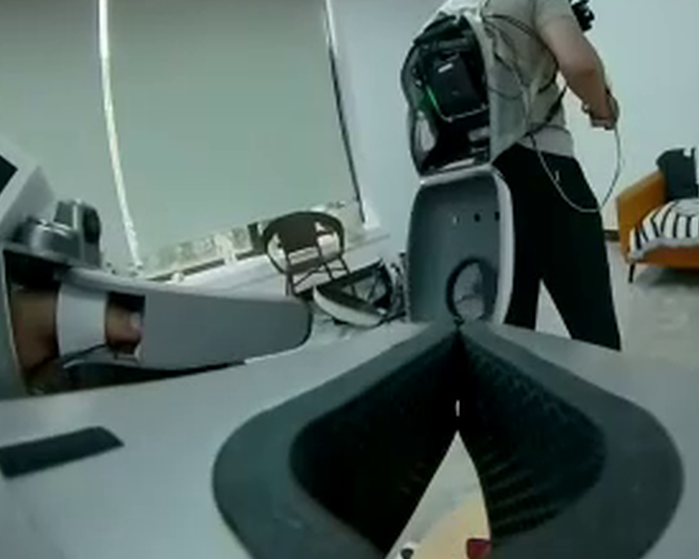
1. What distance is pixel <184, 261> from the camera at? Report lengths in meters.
2.83 m.
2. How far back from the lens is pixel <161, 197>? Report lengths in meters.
2.66 m.
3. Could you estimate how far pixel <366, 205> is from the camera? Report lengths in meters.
3.17 m.
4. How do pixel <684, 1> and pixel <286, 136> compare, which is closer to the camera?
Pixel <684, 1>.
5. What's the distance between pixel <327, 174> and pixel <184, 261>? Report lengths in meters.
1.25 m.
